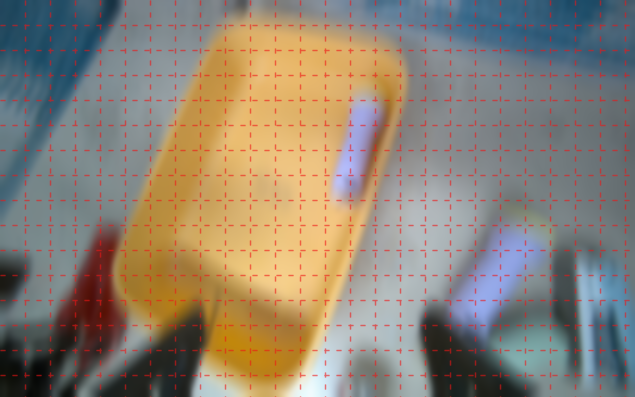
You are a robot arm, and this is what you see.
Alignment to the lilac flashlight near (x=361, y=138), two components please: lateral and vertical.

Lining the jaws up with the lilac flashlight near (x=361, y=138) requires a translation of 5.4 cm to the right and 2.7 cm up.

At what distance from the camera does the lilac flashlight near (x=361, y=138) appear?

Along the camera's viewing axis, the lilac flashlight near (x=361, y=138) is 26.6 cm out.

